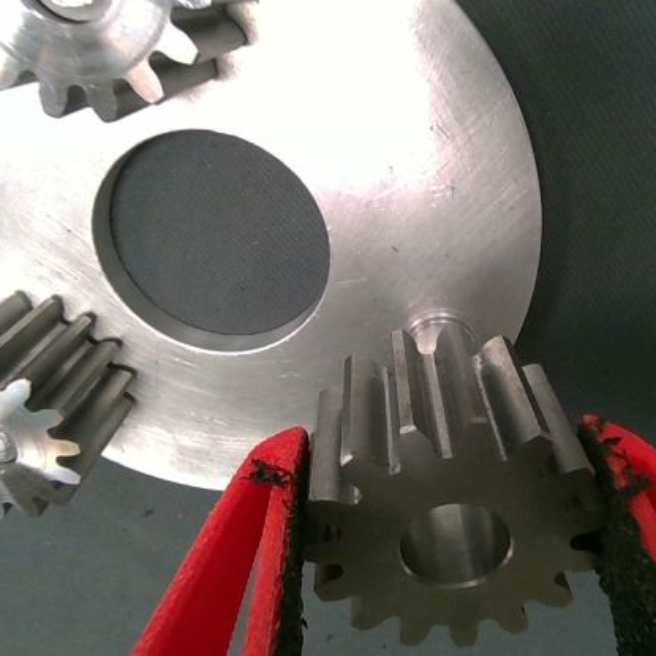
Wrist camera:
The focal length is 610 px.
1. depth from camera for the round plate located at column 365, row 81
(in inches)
4.4 in
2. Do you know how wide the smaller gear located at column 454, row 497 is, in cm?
3.8 cm
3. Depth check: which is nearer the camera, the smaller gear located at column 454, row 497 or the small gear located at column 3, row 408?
the smaller gear
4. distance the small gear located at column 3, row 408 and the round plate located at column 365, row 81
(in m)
0.096 m
